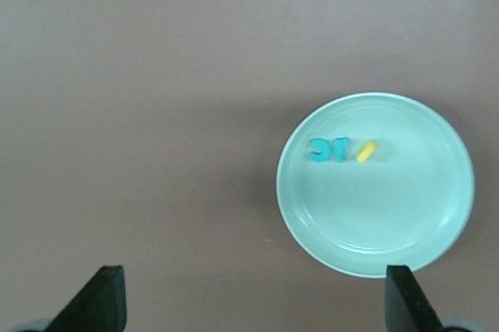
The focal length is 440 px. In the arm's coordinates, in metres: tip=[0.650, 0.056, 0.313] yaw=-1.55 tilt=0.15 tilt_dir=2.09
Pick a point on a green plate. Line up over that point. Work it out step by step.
Green plate: at (418, 229)
Where the gripper would land: (313, 122)
Gap right in the image ~ 0.111 m
Gap up in the image ~ -0.116 m
Image right, in the arm's axes = (cos(yaw), sin(yaw)) = (cos(-1.55), sin(-1.55)) = (0.021, -1.000)
Image up, in the arm's axes = (-sin(yaw), cos(yaw)) = (1.000, 0.021)
Move = gap right * image right + gap up * image up = 0.111 * (0.021, -1.000) + (-0.116) * (1.000, 0.021) = (-0.114, -0.113) m
Goal = tip + move = (0.650, 0.056) + (-0.114, -0.113) = (0.536, -0.057) m
Length of the move = sqrt((-0.114)**2 + (-0.113)**2) = 0.161 m
Lined up before the move (within 0.02 m)? 0.161 >= 0.02, so no
